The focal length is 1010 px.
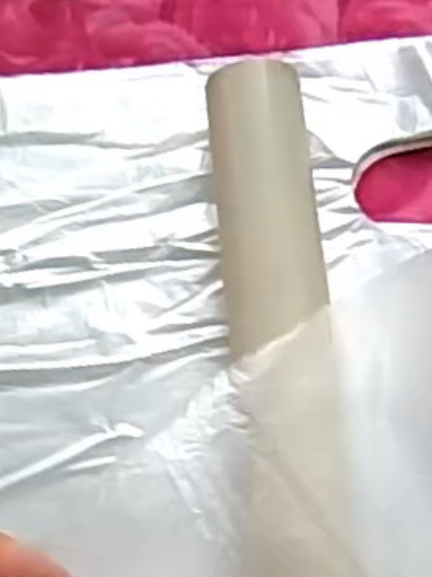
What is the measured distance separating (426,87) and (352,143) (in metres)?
0.040

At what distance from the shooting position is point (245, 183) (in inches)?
15.56

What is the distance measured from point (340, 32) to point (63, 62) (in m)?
0.124

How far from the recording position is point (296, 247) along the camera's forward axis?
0.381 meters

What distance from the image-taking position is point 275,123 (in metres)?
0.403

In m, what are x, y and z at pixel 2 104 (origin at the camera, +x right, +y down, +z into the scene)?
(-0.093, -0.080, 0.436)

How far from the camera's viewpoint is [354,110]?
1.425 ft

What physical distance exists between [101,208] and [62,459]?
107 mm

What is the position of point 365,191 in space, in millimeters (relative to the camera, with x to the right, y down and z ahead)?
(62, -41, 429)

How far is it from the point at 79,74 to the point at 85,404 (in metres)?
0.151

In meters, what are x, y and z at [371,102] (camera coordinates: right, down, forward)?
(0.065, -0.079, 0.435)

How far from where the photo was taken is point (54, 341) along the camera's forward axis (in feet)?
1.322

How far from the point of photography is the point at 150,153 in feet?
1.413

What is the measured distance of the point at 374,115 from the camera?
0.433 m

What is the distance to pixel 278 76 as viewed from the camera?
41.1cm

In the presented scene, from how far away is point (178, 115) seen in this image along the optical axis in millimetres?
437

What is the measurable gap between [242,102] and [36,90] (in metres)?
0.097
